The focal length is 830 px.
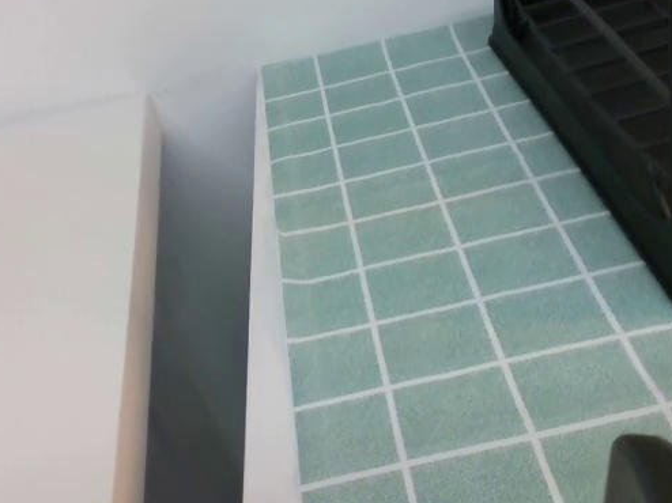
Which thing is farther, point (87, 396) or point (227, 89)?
point (227, 89)

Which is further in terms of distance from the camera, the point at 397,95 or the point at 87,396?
the point at 397,95

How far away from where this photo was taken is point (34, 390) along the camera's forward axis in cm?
38.7

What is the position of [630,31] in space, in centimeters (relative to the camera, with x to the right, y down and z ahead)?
(18.2, -13.6, 51.6)

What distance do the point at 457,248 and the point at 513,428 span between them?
114 mm

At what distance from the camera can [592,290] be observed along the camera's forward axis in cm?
35.7

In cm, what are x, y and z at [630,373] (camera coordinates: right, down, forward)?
(11.4, 4.7, 31.8)

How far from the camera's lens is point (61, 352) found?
1.330 ft

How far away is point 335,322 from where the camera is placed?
373 mm

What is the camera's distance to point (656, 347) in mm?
326

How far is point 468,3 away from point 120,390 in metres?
0.37

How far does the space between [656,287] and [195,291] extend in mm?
443

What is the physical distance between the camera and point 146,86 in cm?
60.4

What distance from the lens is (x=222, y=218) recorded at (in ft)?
2.20

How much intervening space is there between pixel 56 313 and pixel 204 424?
1.303 ft

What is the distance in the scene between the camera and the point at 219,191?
0.66 meters

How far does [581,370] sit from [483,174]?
14.9 centimetres

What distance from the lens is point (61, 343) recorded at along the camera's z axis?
1.349 feet

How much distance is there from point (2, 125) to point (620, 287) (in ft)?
1.51

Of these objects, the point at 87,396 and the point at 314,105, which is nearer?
the point at 87,396

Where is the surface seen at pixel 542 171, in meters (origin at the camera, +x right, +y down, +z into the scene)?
(0.108, -0.042, 0.435)
